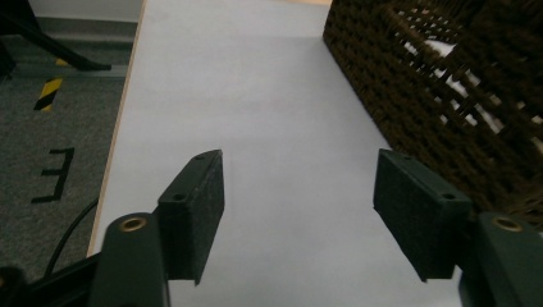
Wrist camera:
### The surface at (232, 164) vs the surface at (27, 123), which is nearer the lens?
The surface at (232, 164)

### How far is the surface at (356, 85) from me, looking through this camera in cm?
27.0 cm

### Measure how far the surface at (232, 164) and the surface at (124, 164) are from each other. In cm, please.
7.1 cm

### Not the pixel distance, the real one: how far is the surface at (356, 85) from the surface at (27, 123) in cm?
129.9 cm

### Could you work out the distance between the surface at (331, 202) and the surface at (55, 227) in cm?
96.3 cm

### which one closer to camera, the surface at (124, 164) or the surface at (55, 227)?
The surface at (124, 164)

